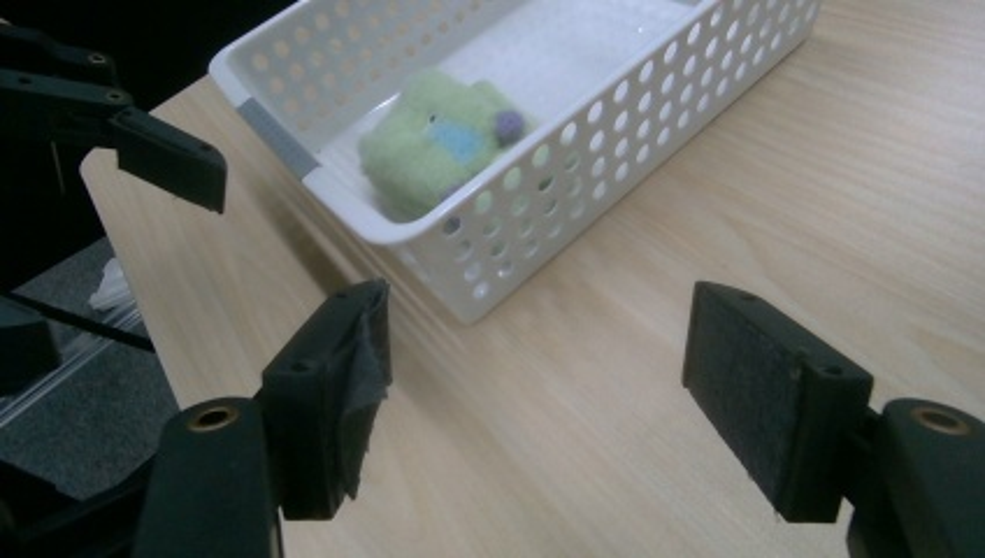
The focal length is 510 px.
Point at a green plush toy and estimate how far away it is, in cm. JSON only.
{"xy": [454, 122], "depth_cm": 25.0}
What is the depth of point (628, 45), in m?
0.329
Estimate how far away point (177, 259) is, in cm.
32.5
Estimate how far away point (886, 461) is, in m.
0.060
